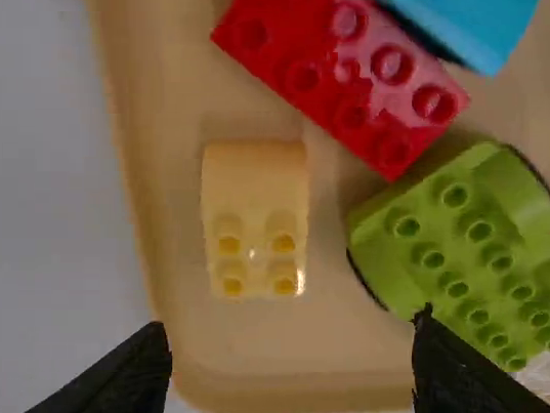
How far back from the lens is the tan tray at (302,397), in cm? Number only.
18.7
Depth of the yellow block at (256,223) from the viewer, in cm? Number only.
12.7
What depth does the camera see the green car at (475,258) at, in cm? Number only.
12.8
Please report the distance between the lens and the spot at pixel (102,160). Use cm. Number only.
13.9
Which has the larger distance to the camera, the spot at pixel (466,33) or the spot at pixel (452,161)?
spot at pixel (452,161)
Is the spot at pixel (478,342) set back farther from the camera than the red brick at (337,58)? (Y/N)
Y.
How far is the spot at pixel (174,230) from me, looking through this camera, in cm? Number only.
14.8
Give an estimate of the distance between the spot at pixel (478,342) and the red brick at (337,58). Use cm. Number only.
11.4
